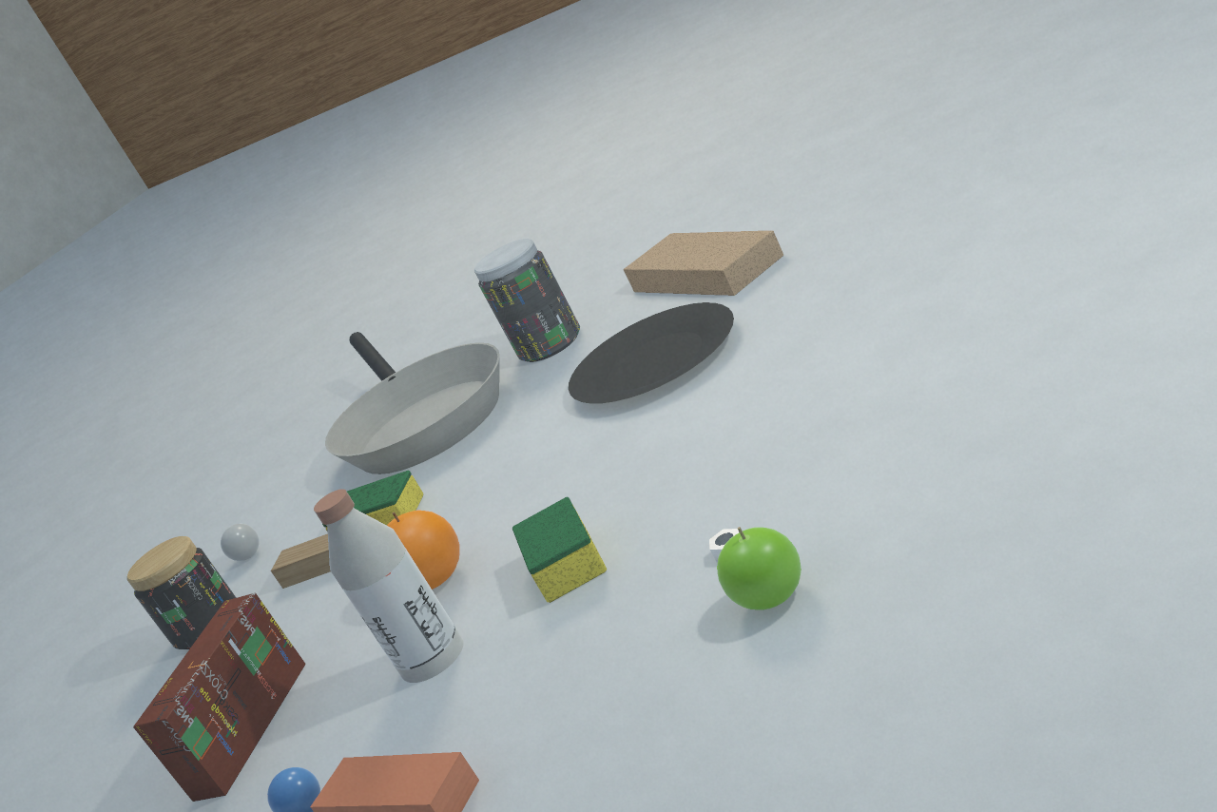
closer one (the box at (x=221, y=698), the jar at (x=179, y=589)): The box
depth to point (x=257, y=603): 45.4 inches
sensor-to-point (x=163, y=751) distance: 41.1 inches
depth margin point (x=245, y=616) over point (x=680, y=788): 12.3 inches
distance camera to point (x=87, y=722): 50.8 inches
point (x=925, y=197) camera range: 58.6 inches
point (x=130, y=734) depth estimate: 48.3 inches
